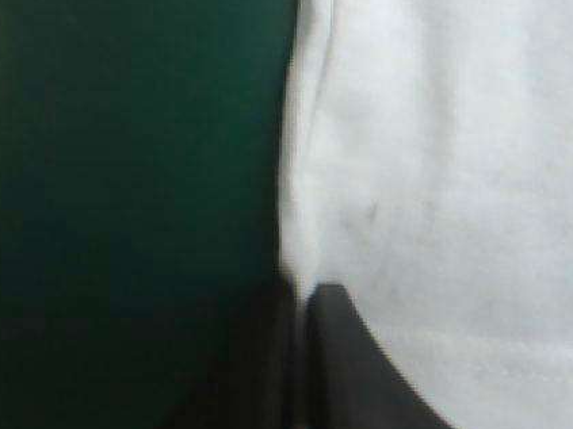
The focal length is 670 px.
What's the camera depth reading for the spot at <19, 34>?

3.9 in

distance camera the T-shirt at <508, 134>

4.5 in

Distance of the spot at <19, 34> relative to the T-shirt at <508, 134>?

3.2 in

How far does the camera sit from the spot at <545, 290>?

4.9 in

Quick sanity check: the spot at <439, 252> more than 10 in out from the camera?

no

